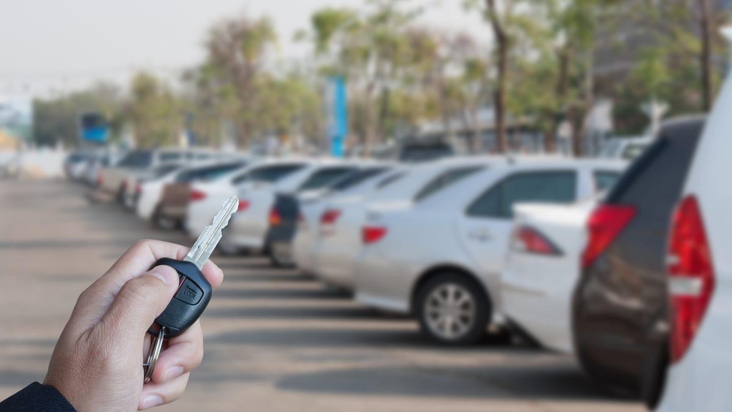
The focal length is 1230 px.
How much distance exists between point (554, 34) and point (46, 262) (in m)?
10.5

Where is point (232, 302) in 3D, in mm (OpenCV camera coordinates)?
(-1469, 1062, 13523)

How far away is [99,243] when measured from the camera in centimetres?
2344

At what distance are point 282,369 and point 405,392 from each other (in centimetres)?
133

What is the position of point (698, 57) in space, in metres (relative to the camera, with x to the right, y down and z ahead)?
(4.83, -2.16, 17.80)

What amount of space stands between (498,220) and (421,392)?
2691mm

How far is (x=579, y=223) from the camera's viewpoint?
24.9 feet

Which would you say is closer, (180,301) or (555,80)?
(180,301)

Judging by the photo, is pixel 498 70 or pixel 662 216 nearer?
pixel 662 216

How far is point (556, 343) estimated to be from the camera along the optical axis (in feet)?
25.0

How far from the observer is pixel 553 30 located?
22828mm

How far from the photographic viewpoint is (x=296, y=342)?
10.3 metres

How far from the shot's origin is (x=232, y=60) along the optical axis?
55312mm

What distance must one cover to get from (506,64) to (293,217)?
27.3ft

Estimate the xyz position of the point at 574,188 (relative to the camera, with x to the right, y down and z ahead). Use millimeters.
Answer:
(1748, -143, 10266)

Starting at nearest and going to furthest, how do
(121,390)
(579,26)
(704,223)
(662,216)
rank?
1. (121,390)
2. (704,223)
3. (662,216)
4. (579,26)

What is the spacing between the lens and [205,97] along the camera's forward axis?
69.8 m

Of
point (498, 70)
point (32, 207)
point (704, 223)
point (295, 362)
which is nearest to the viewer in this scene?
point (704, 223)

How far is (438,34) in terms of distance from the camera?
157 ft

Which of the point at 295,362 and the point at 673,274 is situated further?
the point at 295,362

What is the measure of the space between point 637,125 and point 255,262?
39.0m

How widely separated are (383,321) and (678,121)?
602cm

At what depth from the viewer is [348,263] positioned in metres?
12.5
